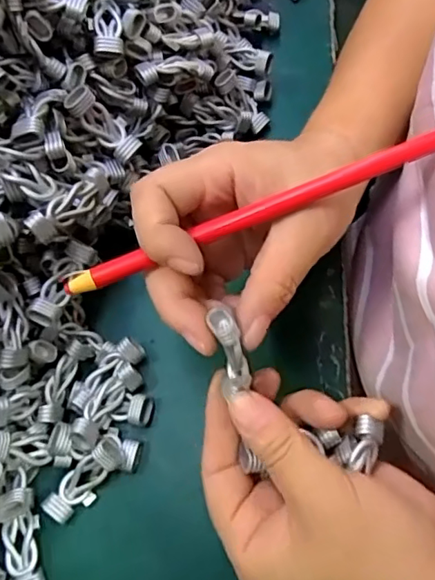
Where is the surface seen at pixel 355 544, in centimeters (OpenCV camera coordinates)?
(5.0, 9.0, 21.0)

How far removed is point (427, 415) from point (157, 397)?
0.142 meters

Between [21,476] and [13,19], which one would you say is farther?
[21,476]

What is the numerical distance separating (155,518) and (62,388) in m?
0.081

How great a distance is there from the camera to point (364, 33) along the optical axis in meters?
0.294

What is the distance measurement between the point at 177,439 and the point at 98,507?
49 mm

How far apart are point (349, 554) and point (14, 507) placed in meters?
0.157

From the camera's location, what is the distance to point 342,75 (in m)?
0.288

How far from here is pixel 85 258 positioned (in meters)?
0.286

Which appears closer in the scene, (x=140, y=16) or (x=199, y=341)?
(x=199, y=341)

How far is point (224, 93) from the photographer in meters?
0.334

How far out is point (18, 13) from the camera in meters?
0.251

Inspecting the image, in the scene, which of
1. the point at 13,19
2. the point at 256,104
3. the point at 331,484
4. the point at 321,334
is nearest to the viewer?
the point at 331,484

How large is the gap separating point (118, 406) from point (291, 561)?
0.123 m

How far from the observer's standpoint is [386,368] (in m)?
0.282

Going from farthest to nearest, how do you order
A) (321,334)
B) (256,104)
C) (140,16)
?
1. (256,104)
2. (321,334)
3. (140,16)

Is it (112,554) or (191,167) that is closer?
(191,167)

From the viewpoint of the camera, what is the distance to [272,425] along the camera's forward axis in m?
0.229

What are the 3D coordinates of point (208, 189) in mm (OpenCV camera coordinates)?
(-3, -42, 221)

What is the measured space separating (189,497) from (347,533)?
0.109 m

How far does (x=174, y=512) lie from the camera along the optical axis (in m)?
0.295

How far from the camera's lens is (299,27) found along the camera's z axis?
0.374 m

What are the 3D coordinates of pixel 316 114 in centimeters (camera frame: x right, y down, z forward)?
(5.2, -9.3, 27.7)
